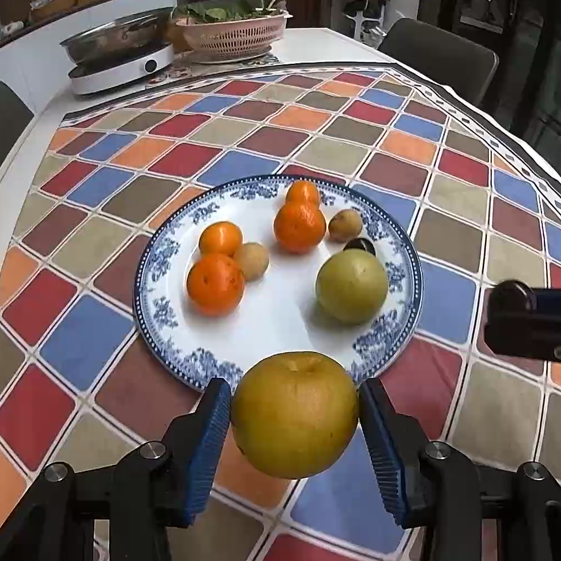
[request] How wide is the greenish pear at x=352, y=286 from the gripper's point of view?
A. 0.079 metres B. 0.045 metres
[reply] B
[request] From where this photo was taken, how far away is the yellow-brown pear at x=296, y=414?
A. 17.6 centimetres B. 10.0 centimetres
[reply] B
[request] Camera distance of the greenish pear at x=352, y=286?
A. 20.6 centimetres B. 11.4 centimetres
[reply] A
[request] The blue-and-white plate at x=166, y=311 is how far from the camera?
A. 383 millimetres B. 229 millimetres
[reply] B
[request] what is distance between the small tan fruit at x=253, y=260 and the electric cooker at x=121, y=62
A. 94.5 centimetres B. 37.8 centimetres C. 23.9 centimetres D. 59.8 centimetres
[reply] D
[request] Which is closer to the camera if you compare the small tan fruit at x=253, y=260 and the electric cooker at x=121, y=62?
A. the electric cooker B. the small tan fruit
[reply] B
